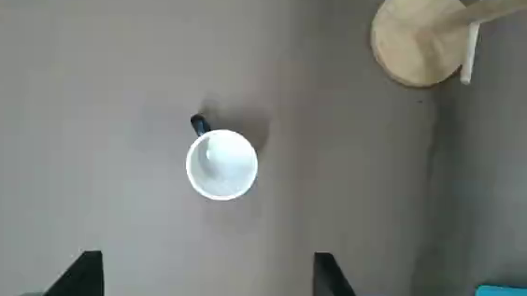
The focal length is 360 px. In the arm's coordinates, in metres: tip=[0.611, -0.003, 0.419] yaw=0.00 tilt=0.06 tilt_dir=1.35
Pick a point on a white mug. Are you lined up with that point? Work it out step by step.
White mug: at (210, 170)
Where the gripper would land: (225, 157)
Error right in the picture: about -0.023 m
Error up in the picture: about -0.022 m
Picture right, in the arm's axes = (cos(yaw), sin(yaw)) = (cos(0.00), sin(0.00)) = (1.000, 0.000)
Picture up, in the arm's axes = (-sin(yaw), cos(yaw)) = (0.000, 1.000)
Move = error right * picture right + error up * picture up = -0.023 * (1.000, 0.000) + (-0.022) * (0.000, 1.000) = (-0.023, -0.022) m
Target = tip + move = (0.611, -0.003) + (-0.023, -0.022) = (0.588, -0.025) m
Distance to move = sqrt((-0.023)^2 + (-0.022)^2) = 0.032 m
Lined up (within 0.02 m)? 0.032 >= 0.02, so no
